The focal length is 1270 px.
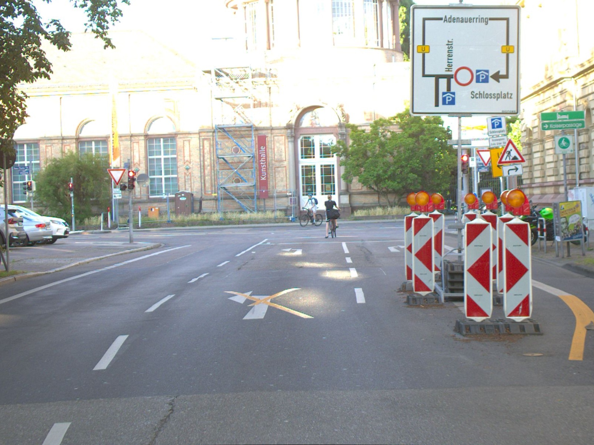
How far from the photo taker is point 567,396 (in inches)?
373

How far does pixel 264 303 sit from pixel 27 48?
1024cm

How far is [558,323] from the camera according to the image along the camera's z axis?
1473 cm

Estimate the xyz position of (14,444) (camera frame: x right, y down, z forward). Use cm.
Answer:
(-180, 140, 809)

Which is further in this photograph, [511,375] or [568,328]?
[568,328]

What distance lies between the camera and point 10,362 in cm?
1257

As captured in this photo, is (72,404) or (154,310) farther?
(154,310)

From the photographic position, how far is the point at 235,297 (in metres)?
19.6

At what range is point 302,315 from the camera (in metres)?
16.1

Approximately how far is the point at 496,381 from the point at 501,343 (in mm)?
2643

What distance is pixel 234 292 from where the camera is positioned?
20326 mm

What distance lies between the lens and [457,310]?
1660 cm

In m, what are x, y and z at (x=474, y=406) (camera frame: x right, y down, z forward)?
(1.26, 1.30, 9.07)

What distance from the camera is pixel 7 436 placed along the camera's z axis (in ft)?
27.5

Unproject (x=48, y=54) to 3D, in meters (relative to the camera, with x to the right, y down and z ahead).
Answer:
(-5.56, -3.74, 28.41)

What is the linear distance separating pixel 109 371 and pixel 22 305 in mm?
9463

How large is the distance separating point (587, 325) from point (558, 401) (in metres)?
5.46

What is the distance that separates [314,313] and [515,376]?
5.86 m

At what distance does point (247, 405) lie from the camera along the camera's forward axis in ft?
30.3

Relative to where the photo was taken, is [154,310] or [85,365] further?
[154,310]

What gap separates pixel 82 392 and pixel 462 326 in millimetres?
5525

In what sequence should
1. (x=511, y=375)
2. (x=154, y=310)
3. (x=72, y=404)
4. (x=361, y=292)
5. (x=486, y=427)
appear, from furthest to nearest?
(x=361, y=292) > (x=154, y=310) > (x=511, y=375) > (x=72, y=404) > (x=486, y=427)

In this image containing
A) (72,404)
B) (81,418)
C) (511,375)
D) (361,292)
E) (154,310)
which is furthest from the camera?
(361,292)
